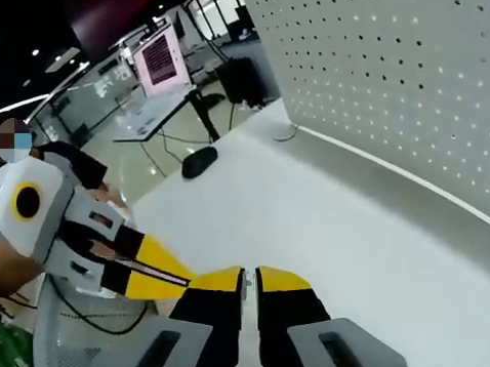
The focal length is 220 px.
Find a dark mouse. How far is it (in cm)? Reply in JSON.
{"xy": [199, 161], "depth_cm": 48.8}
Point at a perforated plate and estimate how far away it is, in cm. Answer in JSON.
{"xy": [408, 55], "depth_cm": 16.7}
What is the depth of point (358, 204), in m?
0.282
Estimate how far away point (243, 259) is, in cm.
28.9
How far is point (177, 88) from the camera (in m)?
0.695
